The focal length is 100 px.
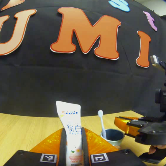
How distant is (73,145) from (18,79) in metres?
0.441

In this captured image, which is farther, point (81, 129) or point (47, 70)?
point (47, 70)

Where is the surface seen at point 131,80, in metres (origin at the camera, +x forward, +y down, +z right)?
(0.544, -0.020, 0.311)

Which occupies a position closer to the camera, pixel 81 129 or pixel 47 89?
pixel 81 129

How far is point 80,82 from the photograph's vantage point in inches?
18.76

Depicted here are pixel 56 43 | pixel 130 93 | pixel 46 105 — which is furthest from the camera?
pixel 130 93

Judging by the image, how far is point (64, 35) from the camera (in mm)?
383

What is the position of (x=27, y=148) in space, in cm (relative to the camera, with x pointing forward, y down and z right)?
(20.8, 25.9, -18.5)

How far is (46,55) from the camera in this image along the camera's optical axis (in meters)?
0.394

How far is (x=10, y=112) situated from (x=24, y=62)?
355 millimetres

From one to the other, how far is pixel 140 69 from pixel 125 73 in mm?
140

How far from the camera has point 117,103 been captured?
56.9 centimetres

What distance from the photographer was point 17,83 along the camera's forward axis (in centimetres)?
39.2

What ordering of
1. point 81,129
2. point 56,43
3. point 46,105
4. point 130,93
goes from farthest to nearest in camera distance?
point 130,93 > point 46,105 > point 56,43 > point 81,129

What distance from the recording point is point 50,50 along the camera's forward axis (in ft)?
1.283

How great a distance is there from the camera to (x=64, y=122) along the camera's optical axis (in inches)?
4.83

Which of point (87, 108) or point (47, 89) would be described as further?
point (87, 108)

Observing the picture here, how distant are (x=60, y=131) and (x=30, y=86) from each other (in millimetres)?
386

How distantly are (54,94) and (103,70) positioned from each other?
0.290 metres

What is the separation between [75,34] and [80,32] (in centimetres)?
3.2

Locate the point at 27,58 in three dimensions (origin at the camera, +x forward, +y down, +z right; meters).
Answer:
(0.373, -0.133, -0.256)

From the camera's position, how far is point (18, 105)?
1.396 ft

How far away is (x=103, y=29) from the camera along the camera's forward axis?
41.7 centimetres
